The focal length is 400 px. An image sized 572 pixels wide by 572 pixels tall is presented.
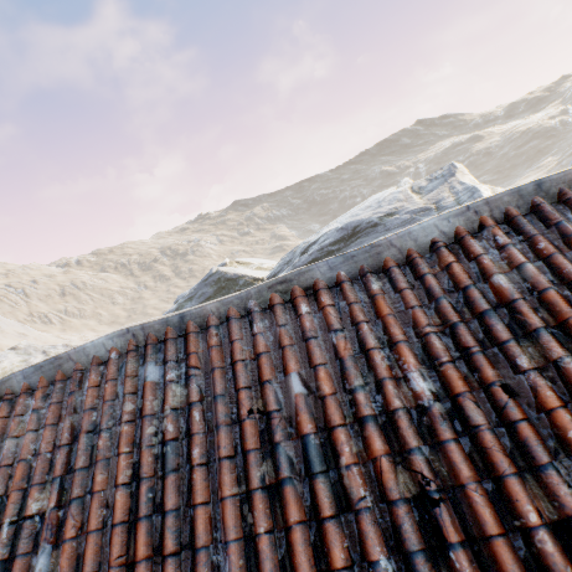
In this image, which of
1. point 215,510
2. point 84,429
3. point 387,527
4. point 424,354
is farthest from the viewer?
point 84,429

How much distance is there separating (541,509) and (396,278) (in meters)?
1.50

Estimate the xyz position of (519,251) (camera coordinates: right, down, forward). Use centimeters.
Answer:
(157, -25, 285)

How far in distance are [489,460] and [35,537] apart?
9.50 ft

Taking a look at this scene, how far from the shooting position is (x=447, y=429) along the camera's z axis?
7.70ft

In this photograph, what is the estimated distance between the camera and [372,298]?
9.81ft

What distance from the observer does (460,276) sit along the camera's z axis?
9.39 ft

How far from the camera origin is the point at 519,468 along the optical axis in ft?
7.23

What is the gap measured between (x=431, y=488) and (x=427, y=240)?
1702mm

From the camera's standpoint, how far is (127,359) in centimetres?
327

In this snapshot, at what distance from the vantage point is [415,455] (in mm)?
2303

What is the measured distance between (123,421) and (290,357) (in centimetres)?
134

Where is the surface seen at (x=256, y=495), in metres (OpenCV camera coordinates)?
(-0.18, 1.21, 2.40)

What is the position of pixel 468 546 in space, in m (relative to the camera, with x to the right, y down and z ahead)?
(0.85, 1.23, 2.07)

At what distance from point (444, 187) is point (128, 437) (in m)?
19.1

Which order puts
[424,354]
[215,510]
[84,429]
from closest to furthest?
[215,510]
[424,354]
[84,429]

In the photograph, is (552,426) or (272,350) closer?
(552,426)

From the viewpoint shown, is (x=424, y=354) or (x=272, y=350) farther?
(x=272, y=350)

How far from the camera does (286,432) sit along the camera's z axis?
102 inches

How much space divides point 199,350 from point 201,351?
0.02 meters

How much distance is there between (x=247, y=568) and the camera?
2.25 m

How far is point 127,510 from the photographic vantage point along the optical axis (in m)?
2.58
